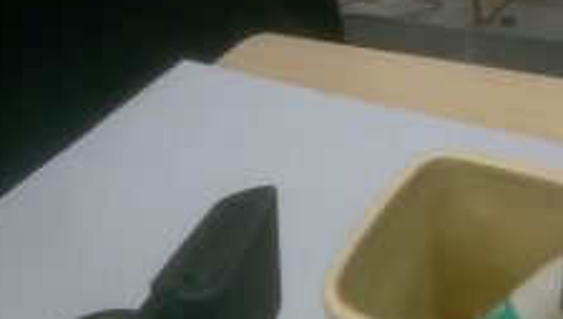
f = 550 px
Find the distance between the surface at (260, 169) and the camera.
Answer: approx. 0.42 m
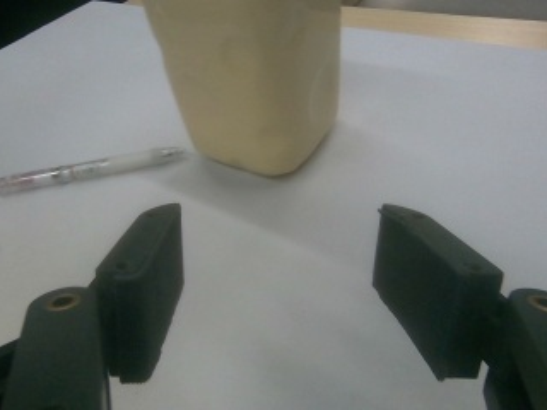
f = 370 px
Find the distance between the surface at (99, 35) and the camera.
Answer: approx. 0.44 m
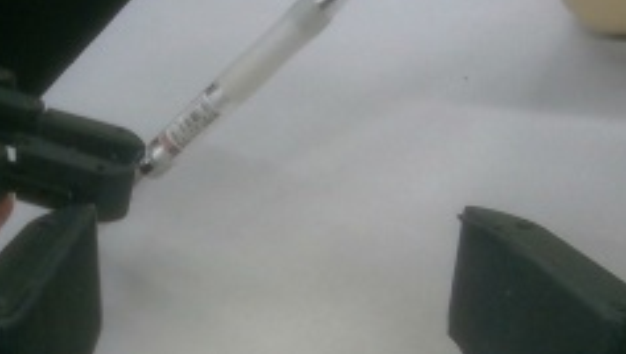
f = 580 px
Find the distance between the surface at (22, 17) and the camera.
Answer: approx. 0.85 m
